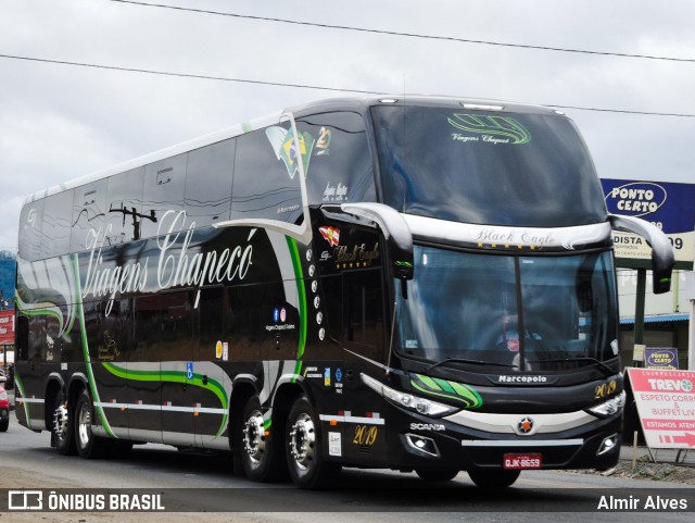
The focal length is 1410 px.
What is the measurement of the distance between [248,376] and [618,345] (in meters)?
5.00

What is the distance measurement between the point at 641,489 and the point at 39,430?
12801 mm

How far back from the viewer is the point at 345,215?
15.5 metres

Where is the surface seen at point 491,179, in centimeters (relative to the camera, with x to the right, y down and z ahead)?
(154, -87, 1514)

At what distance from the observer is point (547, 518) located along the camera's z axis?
44.2 ft

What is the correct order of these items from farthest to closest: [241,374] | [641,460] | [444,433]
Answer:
[641,460], [241,374], [444,433]

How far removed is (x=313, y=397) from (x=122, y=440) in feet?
29.1

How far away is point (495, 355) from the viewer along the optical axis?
14.5 m

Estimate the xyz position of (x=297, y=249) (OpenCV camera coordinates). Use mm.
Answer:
(-597, -141, 16719)

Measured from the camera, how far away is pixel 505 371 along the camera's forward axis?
47.5ft

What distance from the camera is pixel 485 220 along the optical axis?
14.9 metres

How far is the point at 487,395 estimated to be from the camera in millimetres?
14305

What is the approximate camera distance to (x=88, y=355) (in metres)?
24.0

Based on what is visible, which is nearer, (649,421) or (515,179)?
(515,179)

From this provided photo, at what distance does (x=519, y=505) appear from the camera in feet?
48.9

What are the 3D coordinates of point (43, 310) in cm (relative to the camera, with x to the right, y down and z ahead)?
(-564, 91, 2627)

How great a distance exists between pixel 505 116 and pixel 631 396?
22.7 feet

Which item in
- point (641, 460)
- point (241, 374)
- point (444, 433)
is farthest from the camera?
point (641, 460)

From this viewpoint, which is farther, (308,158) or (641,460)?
(641,460)

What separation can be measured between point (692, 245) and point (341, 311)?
83.9 feet

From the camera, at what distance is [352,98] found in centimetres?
1591

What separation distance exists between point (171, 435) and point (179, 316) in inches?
67.8
